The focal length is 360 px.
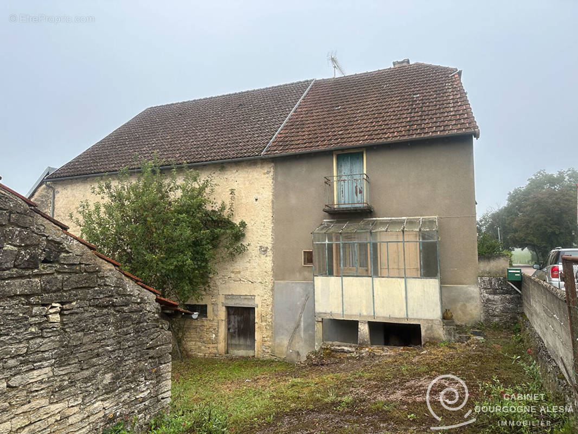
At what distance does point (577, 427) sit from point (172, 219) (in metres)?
9.76

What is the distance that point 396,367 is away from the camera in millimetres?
7582

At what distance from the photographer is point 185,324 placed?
40.7 feet

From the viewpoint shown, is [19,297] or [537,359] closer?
[19,297]

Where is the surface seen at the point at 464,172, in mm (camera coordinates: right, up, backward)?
(4783, 1205, -9852)

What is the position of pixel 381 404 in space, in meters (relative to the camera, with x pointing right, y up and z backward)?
(1.45, -2.92, -5.62)

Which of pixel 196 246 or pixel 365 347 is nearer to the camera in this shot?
pixel 365 347

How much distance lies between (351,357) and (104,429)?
619 centimetres

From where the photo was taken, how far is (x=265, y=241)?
1179 cm

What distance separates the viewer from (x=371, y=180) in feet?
35.5

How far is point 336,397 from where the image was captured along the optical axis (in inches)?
245

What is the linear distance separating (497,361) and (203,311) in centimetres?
882

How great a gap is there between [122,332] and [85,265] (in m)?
1.12

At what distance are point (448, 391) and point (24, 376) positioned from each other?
5786mm

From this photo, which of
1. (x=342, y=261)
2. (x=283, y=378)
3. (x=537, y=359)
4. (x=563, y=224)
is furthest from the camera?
(x=563, y=224)

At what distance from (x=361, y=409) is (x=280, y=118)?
10578 mm

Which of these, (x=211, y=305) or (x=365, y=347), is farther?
(x=211, y=305)

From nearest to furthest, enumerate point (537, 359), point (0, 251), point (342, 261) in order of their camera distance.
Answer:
point (0, 251), point (537, 359), point (342, 261)

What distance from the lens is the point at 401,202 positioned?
10.5 m

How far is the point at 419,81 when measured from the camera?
491 inches

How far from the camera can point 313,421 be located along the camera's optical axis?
215 inches

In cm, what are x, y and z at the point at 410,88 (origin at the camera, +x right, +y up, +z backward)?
(413, 439, -1233)

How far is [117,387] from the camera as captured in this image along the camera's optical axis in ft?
16.2
